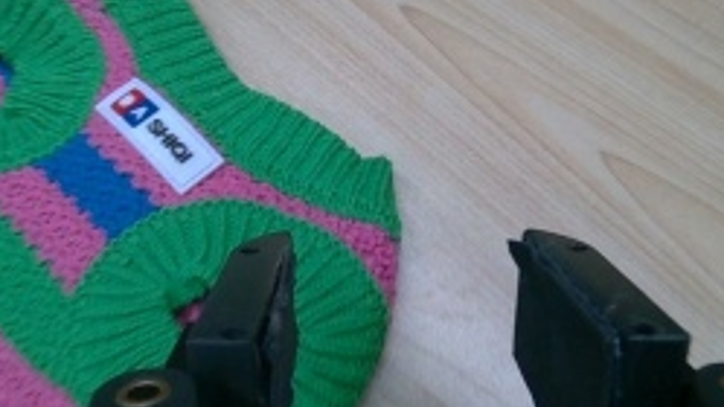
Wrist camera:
Question: Width of the white label please. Give it in inches.
Answer: 0.6 in.

Question: Can you tell how far the white label is from the camera (inches)?
Answer: 6.5 in.

